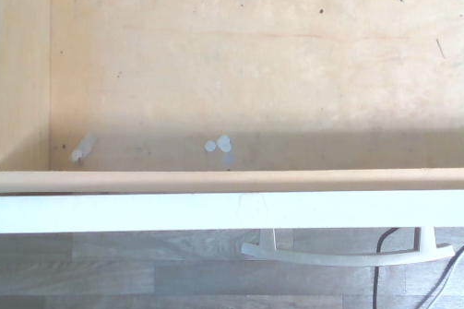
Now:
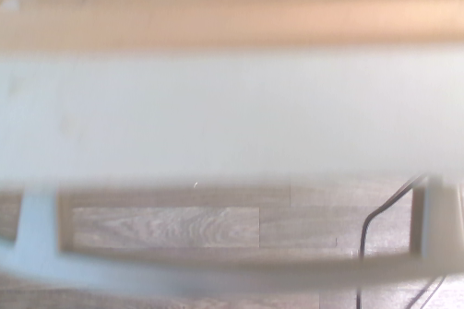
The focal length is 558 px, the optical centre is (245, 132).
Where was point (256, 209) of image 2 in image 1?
[291, 229]
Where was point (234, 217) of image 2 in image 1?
hidden
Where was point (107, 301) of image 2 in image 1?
[170, 303]
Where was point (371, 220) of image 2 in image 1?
[384, 239]
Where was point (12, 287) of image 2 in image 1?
[93, 292]
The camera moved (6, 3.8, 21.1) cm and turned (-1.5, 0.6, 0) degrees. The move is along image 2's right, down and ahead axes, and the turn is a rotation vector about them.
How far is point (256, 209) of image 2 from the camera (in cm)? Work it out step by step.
Match in image 1: (291, 229)
Lens distortion: small
With the camera's turn undone = (291, 229) rotated by (1.5, -0.6, 0) degrees = (285, 214)
Shift in x = 285 - 256 = 29 px
Pixels from centre = 285 - 245 = 40 px
Depth = (focal length * move right - pixels from centre * move ahead) / shift = (558 * 6 - 40 * 21.1) / 29 = (3348 - 844) / 29 = 2504 / 29 = 86.3 cm
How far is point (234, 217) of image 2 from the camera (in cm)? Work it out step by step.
Match in image 1: hidden, so can't triangulate
Depth ~ 88.1 cm
